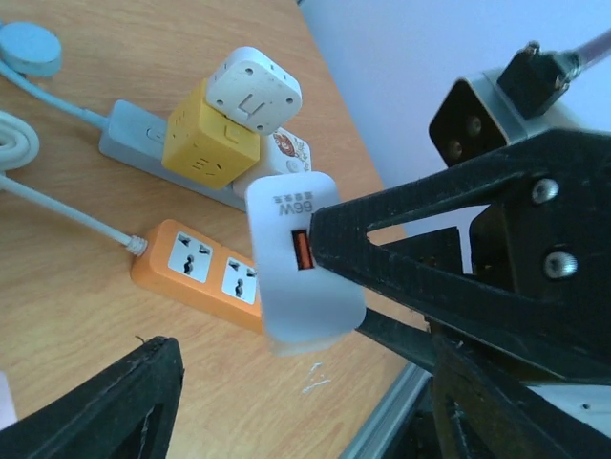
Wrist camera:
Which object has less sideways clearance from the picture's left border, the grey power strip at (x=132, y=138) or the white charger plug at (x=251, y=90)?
the grey power strip

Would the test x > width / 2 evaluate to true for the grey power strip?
no

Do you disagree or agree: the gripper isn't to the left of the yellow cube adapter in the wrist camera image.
agree

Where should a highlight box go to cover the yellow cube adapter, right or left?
left

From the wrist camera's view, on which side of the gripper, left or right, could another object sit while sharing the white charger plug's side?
left

